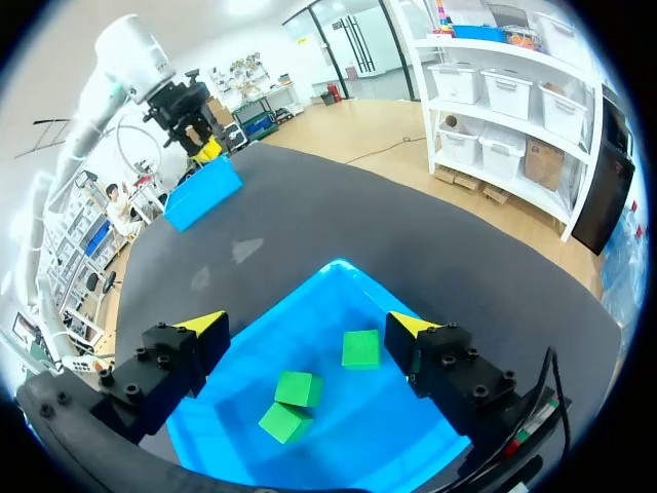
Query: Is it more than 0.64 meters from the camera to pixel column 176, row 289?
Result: Nope.
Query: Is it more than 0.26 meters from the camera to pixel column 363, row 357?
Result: Nope.
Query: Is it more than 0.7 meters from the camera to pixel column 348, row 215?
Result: Nope.
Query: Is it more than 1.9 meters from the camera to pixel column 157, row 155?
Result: Yep.
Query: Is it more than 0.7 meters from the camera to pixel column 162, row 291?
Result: Nope.
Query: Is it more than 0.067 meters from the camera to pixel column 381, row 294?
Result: Yep.
